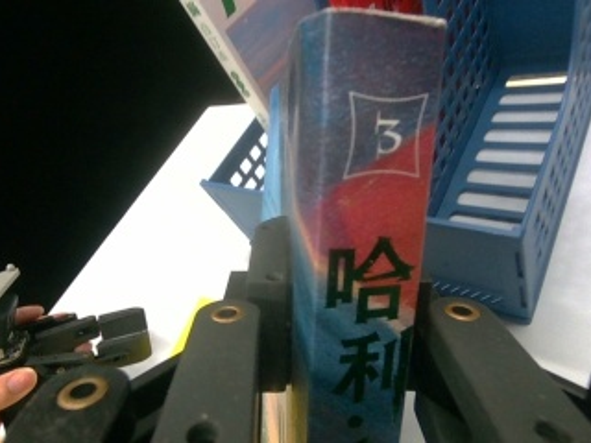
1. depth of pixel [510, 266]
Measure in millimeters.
213 millimeters.
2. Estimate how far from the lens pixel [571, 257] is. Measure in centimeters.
26.7 centimeters.
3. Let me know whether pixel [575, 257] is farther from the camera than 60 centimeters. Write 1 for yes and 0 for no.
0
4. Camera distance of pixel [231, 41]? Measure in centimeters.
25.8 centimeters from the camera.
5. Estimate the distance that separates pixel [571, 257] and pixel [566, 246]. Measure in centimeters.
That's roughly 0.9 centimeters.
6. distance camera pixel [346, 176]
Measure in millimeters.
Around 63 millimeters.
